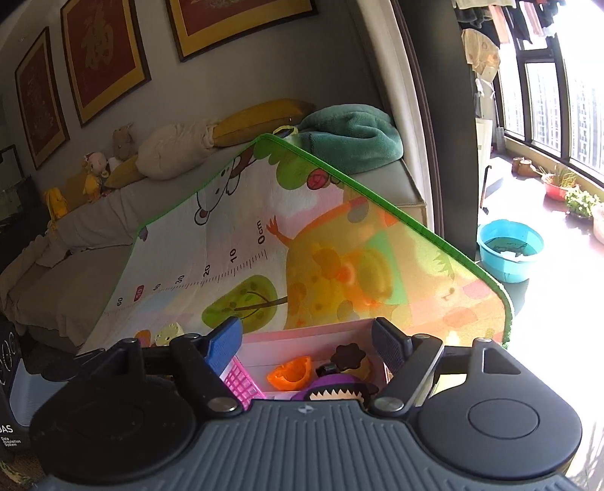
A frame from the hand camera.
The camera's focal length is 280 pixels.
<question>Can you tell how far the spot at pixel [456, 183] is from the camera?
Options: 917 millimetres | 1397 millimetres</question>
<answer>917 millimetres</answer>
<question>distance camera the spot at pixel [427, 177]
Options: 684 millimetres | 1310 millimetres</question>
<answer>684 millimetres</answer>
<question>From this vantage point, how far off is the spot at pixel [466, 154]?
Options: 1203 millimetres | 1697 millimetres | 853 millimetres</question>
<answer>853 millimetres</answer>
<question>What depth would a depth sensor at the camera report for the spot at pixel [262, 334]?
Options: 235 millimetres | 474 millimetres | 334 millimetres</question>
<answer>334 millimetres</answer>
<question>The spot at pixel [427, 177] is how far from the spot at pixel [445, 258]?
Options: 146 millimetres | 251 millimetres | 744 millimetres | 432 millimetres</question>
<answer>432 millimetres</answer>
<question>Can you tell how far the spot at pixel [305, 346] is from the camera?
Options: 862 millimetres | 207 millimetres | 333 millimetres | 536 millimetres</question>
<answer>333 millimetres</answer>
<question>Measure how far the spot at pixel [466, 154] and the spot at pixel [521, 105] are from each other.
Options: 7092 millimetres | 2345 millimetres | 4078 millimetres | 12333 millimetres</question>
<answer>2345 millimetres</answer>
